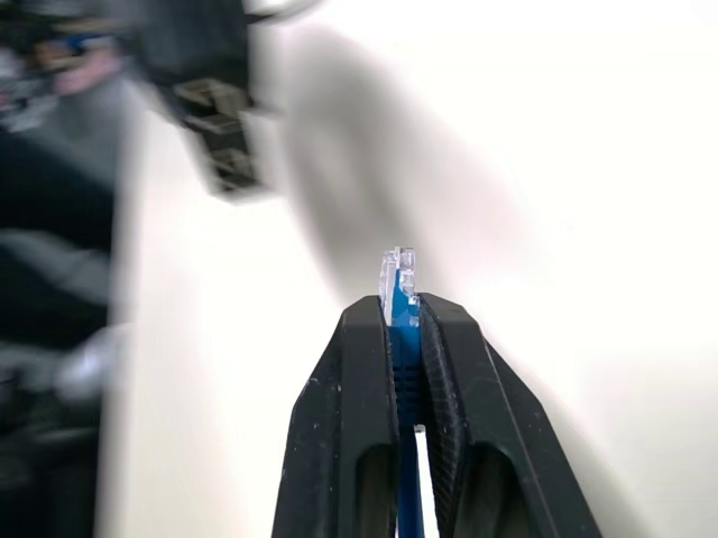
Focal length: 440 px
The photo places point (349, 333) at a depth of 7.6 cm.
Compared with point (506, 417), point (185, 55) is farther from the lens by 5.4 cm.
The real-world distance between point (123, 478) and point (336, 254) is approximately 13.1 cm.
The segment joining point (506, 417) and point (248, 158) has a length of 12.3 cm.
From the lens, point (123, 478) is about 18.4 cm away.
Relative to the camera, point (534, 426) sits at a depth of 6.2 cm.
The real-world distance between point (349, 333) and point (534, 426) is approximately 3.2 cm.
